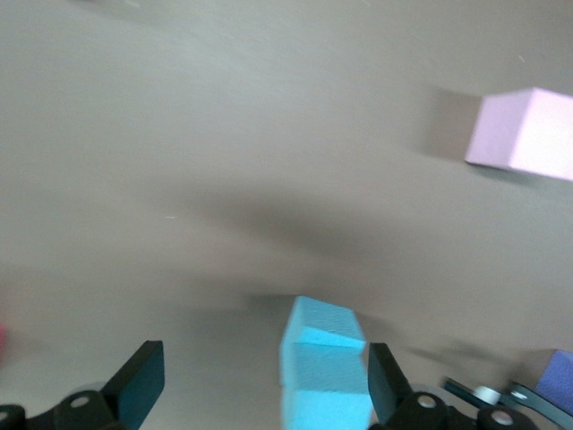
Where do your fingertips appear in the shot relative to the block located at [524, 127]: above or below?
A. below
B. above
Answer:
A. below
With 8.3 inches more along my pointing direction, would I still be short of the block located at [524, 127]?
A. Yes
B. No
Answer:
B. No
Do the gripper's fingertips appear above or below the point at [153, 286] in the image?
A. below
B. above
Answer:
A. below
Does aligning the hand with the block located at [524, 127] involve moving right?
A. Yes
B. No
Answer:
A. Yes
